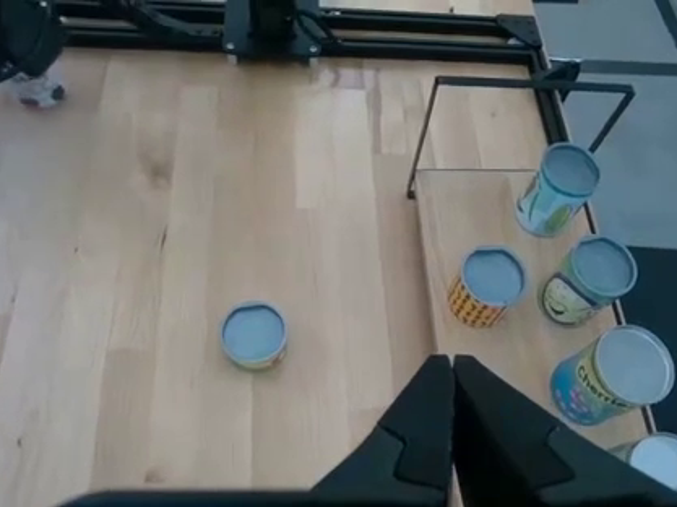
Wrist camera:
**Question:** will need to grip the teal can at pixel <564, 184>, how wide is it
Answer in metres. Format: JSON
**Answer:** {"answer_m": 0.054}

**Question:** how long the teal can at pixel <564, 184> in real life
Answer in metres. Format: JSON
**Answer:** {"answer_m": 0.102}

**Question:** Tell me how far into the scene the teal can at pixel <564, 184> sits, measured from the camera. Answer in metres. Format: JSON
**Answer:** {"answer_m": 0.525}

